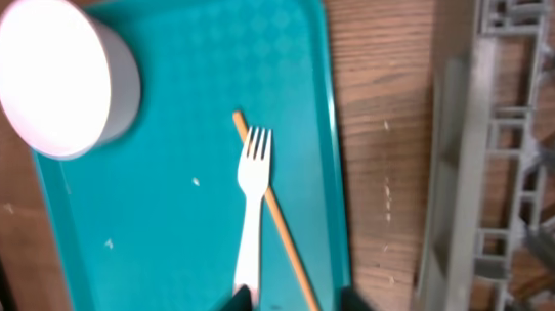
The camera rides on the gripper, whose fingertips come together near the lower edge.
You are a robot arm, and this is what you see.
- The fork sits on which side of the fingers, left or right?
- Left
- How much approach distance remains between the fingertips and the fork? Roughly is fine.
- 18cm
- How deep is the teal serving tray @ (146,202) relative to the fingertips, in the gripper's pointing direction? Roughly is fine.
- 20cm
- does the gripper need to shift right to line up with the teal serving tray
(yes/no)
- No
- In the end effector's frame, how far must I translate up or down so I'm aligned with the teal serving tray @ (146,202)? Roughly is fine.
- Down 8cm
